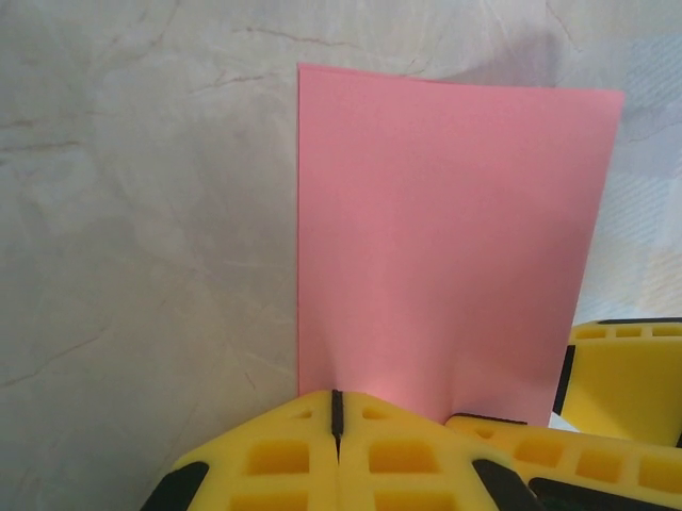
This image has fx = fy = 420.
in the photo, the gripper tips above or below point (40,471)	above
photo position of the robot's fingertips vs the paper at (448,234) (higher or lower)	lower
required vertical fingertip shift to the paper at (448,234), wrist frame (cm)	3.3 up
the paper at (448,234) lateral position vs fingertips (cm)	2.6 right
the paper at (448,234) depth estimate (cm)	10.0
